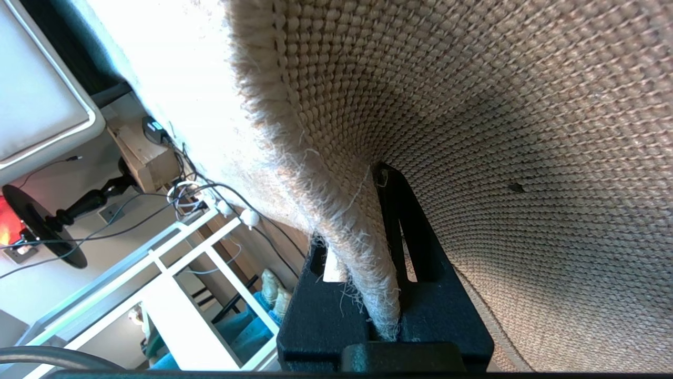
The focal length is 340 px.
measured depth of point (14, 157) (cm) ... 111.3
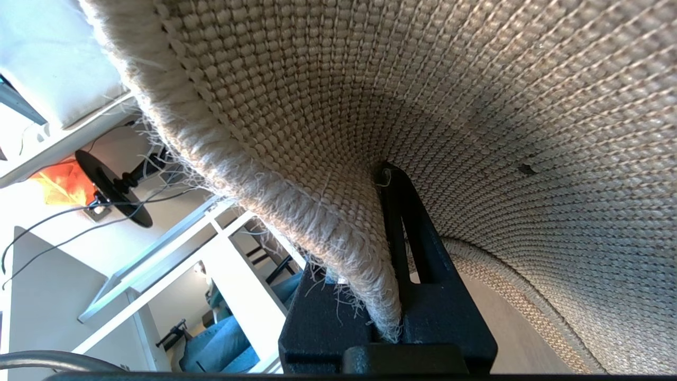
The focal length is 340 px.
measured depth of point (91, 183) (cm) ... 156.5
